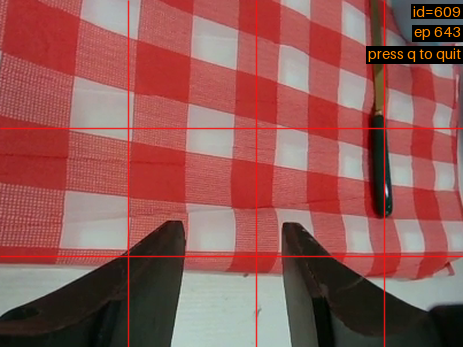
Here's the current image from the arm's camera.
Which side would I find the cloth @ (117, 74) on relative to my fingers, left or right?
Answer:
left
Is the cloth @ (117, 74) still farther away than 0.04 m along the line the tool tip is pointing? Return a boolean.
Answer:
true
